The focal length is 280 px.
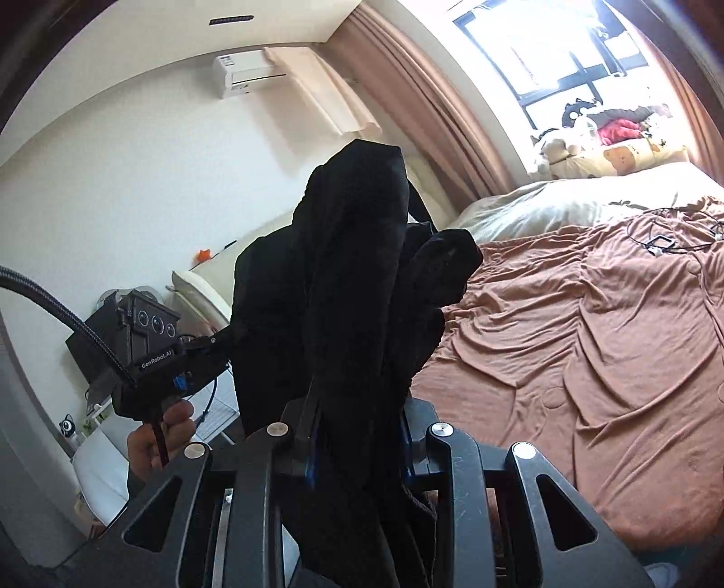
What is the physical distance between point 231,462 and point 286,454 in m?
0.016

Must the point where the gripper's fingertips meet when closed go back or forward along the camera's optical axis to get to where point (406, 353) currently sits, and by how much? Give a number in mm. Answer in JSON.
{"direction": "back", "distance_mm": 42}

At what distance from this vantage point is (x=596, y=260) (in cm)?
47.0

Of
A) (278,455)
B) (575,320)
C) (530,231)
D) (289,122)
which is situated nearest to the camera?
(278,455)

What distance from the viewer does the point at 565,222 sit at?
2.369 feet

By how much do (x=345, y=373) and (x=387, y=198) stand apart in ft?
0.177

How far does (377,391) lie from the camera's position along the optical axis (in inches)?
3.29

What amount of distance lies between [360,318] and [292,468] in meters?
0.046

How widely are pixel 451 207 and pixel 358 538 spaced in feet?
5.408

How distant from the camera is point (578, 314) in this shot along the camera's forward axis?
417 millimetres

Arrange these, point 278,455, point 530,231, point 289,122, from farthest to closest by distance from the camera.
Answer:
point 289,122 > point 530,231 > point 278,455

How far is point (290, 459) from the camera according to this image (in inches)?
2.68

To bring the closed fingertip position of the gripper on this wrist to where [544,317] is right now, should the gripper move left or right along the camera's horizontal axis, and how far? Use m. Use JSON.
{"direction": "right", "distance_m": 0.356}

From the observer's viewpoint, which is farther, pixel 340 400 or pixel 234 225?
pixel 234 225

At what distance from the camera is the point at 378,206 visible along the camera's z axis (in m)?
0.083

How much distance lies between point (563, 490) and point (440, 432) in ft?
0.127

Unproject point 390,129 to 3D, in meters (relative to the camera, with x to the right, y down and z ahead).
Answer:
(0.173, -1.058, 1.445)

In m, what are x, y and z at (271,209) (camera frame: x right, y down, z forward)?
(-0.401, -0.446, 1.192)

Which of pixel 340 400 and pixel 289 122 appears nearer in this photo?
pixel 340 400

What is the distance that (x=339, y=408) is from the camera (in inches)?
3.32

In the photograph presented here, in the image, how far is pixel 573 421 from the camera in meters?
0.274

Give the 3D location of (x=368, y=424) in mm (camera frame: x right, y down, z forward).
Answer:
(2, 35, 82)

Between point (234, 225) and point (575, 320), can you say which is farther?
point (234, 225)

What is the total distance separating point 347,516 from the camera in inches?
3.42

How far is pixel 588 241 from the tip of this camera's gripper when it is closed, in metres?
0.752

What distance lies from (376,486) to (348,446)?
0.021 meters

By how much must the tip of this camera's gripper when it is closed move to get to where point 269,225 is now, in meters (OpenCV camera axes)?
(-0.398, -0.396, 1.029)
